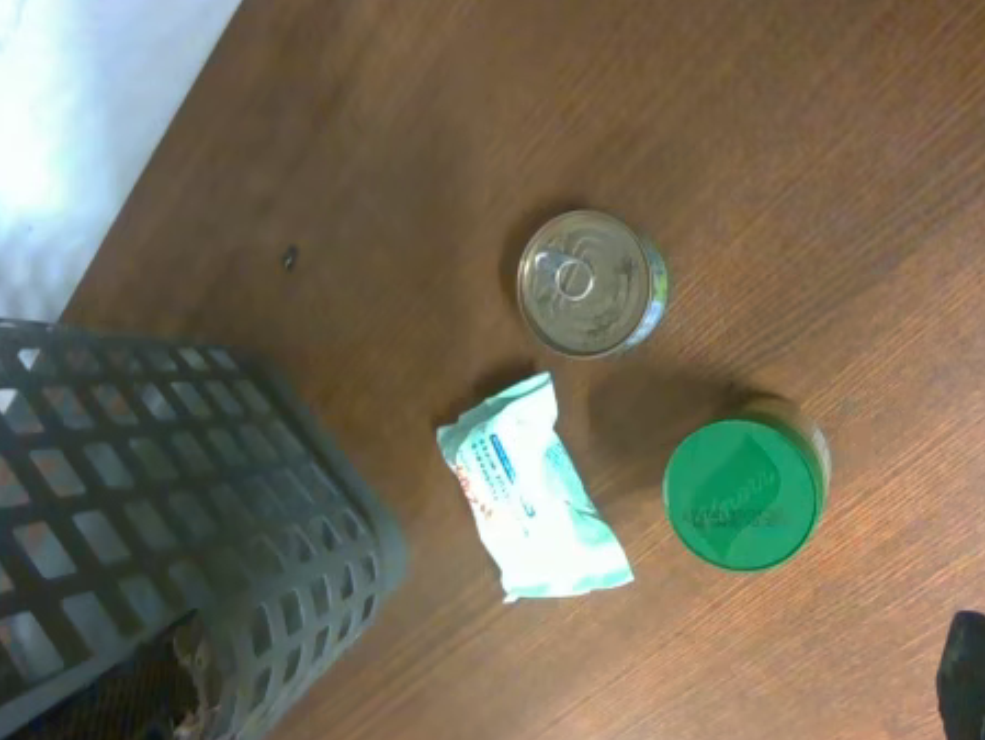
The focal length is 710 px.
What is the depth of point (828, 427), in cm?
36.2
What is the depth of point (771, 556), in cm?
29.6
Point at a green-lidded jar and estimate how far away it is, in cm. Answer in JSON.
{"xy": [749, 466], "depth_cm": 29.6}
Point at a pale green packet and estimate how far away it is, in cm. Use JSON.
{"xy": [542, 532], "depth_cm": 38.4}
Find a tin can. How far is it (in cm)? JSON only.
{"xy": [593, 271], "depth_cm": 36.7}
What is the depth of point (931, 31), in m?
0.33
